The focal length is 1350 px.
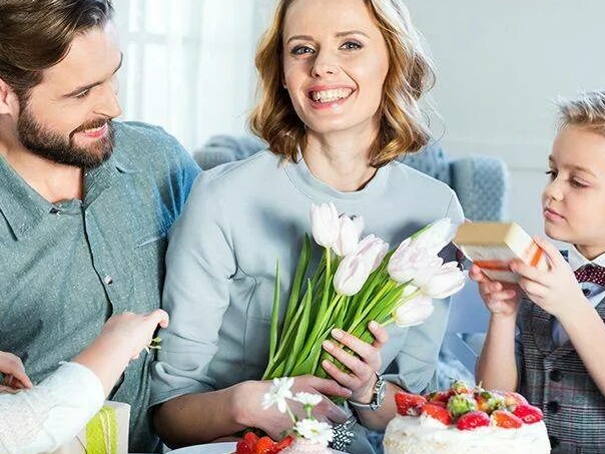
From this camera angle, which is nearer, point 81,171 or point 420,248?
point 420,248

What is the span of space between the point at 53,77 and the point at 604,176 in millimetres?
869

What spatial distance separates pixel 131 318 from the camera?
5.18ft

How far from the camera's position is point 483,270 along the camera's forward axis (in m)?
1.87

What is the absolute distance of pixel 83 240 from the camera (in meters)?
2.16

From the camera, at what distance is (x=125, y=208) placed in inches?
86.8

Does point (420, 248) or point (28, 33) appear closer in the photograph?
point (420, 248)

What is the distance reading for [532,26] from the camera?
4.77m

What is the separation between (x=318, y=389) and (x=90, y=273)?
49 cm

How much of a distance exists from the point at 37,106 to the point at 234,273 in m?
0.42

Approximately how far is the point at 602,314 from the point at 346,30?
0.56m

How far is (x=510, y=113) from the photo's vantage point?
482 cm

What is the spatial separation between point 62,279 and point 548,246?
0.79 m

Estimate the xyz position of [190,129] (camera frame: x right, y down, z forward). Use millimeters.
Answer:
(-375, -327, 4541)

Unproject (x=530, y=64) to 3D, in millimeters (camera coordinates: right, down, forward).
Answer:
(795, -567, 4786)

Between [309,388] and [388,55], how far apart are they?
0.54 meters

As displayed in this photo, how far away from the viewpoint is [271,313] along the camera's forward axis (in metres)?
2.04

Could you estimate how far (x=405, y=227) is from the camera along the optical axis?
2.07 m

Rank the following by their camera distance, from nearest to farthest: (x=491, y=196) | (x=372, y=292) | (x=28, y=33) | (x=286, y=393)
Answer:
(x=286, y=393) < (x=372, y=292) < (x=28, y=33) < (x=491, y=196)

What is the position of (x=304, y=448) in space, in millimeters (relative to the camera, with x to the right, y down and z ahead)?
(2, 236, 1444)

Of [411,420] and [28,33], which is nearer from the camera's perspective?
[411,420]

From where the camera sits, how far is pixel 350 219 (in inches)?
70.8

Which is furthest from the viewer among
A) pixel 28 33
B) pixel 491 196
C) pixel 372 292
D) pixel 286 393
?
pixel 491 196
